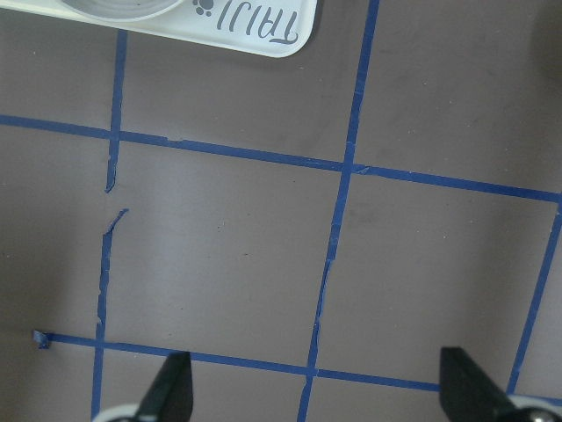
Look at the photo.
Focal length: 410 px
real distance the point at [7, 259] to the point at [42, 154]: 12.5 cm
the point at [270, 82] depth (from camera): 41.3 cm
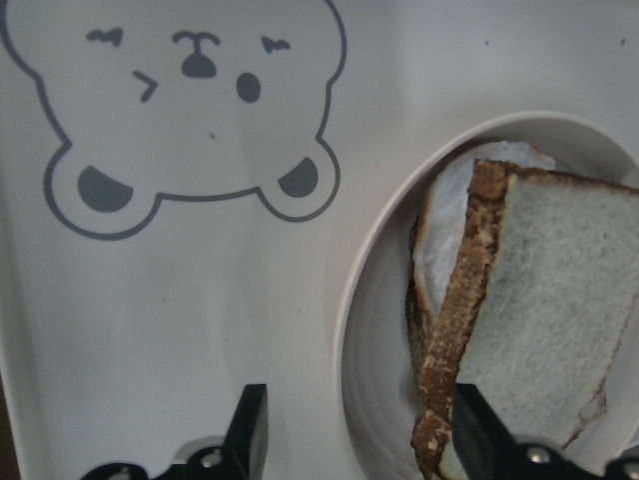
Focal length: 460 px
real distance the point at [324, 348] to the point at [215, 234]: 7.1 cm
the point at [493, 149] depth (from camera): 19.9 cm
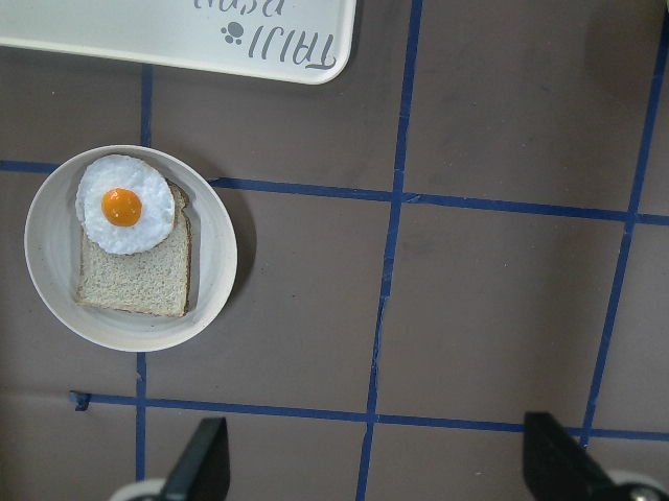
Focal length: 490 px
real distance the point at [522, 159] to the point at [482, 470]: 33.8 cm
the point at [74, 37] depth (from camera): 44.0 cm
